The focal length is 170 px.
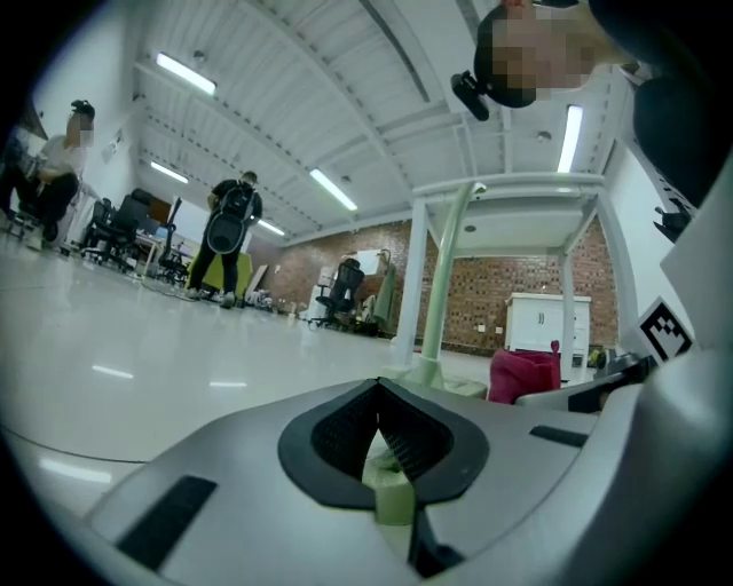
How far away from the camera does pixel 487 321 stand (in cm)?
219.8

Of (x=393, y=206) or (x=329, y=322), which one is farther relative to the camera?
(x=393, y=206)

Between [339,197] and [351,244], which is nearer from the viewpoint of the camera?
[339,197]

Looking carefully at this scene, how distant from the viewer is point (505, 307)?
6.904ft

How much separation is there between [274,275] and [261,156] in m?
4.153

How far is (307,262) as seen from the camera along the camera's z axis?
192.28 inches

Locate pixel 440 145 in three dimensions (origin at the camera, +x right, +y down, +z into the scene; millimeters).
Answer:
(1027, -2246, 2068)

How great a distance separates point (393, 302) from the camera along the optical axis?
10.051 feet

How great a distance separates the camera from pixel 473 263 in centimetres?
250.7

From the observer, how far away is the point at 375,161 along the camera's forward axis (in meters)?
2.627

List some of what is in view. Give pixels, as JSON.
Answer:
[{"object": "handle", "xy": [438, 286]}]

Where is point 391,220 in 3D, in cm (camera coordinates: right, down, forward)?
(40.4, -160.4, 363.0)

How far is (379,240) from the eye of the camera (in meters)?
3.656

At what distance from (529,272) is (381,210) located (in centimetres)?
327.3

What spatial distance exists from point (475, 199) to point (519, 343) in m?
1.897

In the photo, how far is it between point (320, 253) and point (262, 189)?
2.297m

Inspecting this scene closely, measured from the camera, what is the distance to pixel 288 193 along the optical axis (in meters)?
3.777
